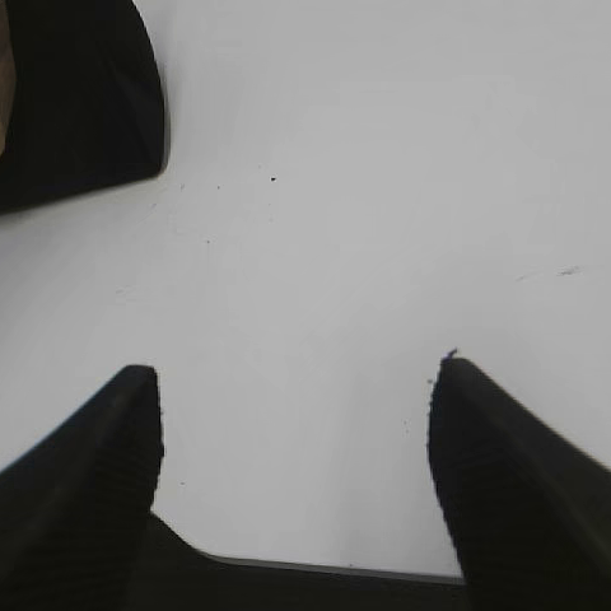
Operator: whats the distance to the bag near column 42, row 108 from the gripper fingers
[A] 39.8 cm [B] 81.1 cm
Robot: [A] 39.8 cm
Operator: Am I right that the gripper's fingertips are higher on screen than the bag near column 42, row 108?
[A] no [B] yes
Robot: [A] no
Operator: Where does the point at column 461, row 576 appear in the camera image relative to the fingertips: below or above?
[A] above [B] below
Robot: [B] below
